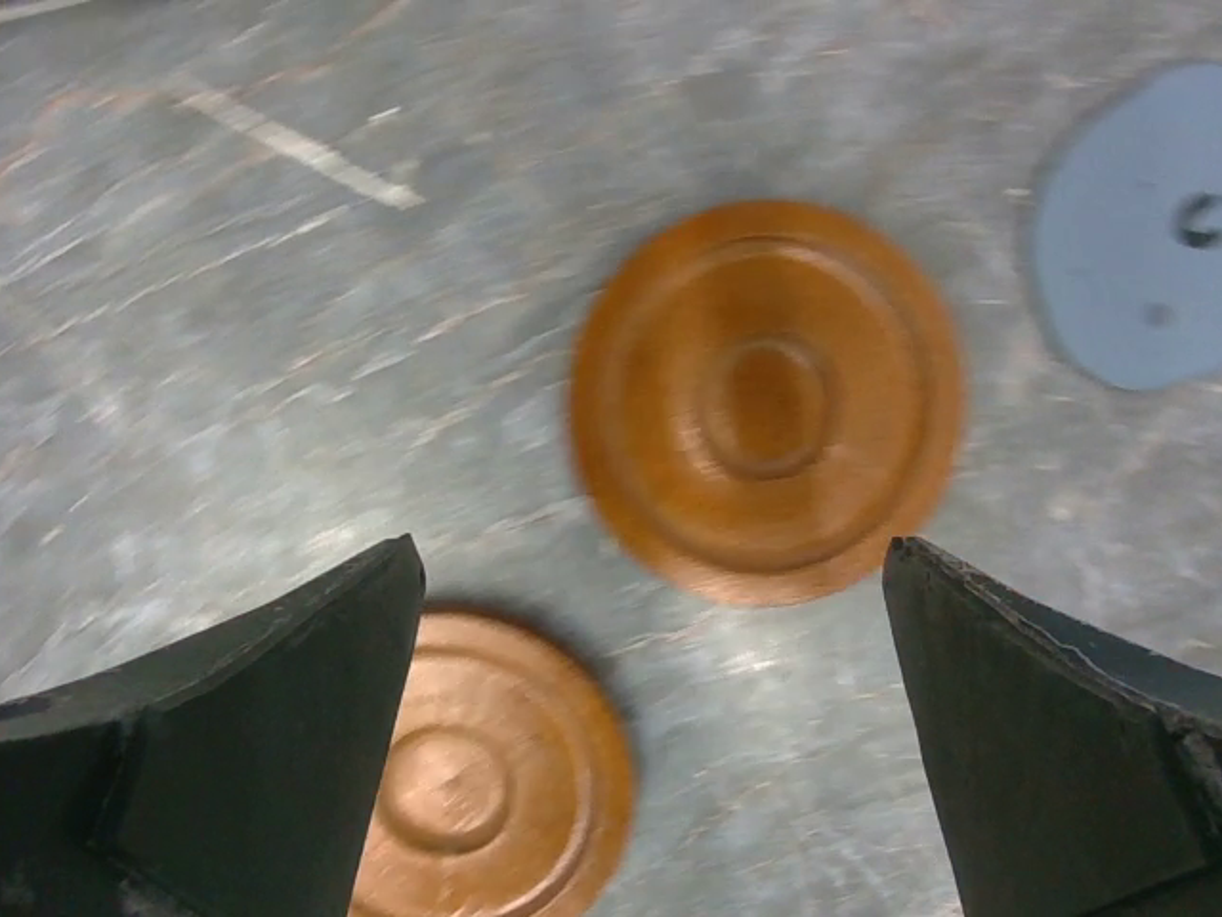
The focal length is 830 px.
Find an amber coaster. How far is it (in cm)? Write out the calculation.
Position in the image: (766, 363)
Edges: (766, 201), (766, 602)
Apparent size = 602 - 201 = 401 px
Physical size: about 10.8 cm
Depth = focal length * physical size / apparent size = 830 * 10.8 / 401 = 22.4 cm
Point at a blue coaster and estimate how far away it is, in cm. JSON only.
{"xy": [1177, 218], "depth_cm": 23.1}
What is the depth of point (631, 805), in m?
0.238
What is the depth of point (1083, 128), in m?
0.227
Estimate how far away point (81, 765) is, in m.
0.063
